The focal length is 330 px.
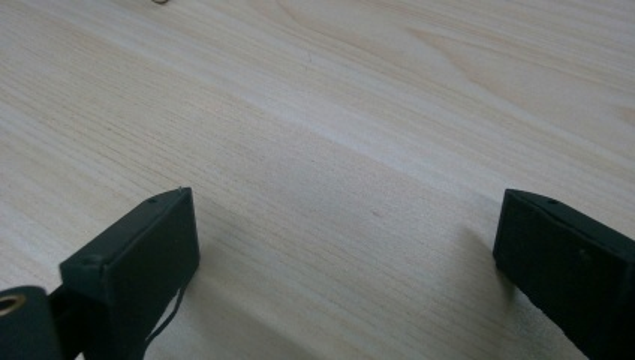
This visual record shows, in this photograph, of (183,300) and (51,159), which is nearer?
(183,300)

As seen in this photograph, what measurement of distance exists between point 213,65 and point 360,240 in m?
0.093

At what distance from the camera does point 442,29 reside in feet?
0.472

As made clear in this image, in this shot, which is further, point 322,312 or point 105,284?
point 322,312

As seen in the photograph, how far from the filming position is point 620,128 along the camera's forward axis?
0.119m

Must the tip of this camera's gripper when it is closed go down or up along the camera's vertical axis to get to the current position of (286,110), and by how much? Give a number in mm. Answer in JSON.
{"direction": "up", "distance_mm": 33}

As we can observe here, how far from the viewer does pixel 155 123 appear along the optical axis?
0.395ft

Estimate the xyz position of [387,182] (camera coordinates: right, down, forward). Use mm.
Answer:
(23, 1, 109)

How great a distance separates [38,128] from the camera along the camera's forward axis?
0.393ft

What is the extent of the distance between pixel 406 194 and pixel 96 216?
10.0 centimetres

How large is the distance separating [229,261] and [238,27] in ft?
0.341

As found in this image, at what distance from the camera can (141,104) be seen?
0.409 ft

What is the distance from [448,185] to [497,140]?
0.091 feet

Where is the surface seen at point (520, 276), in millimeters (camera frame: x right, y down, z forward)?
(49, 23, 78)

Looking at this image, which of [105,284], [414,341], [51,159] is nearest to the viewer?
[105,284]

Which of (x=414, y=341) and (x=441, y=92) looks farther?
(x=441, y=92)

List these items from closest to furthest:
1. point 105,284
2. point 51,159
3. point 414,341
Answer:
point 105,284, point 414,341, point 51,159

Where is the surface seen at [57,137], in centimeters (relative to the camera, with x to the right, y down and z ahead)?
(-9.5, -1.5, 11.8)

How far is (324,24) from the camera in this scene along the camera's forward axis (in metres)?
0.145

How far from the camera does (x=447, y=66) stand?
13.3 centimetres

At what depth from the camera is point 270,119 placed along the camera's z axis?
12.1cm

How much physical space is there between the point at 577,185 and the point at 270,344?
111mm

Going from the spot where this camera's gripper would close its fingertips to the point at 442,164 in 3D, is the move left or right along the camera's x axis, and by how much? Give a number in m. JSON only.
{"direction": "right", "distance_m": 0.034}

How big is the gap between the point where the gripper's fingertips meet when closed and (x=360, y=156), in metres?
0.016

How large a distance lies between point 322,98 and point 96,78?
0.092 meters

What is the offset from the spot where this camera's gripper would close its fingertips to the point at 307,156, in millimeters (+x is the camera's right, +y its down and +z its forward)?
(-12, -15, 1)

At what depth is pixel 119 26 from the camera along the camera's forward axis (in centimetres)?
14.6
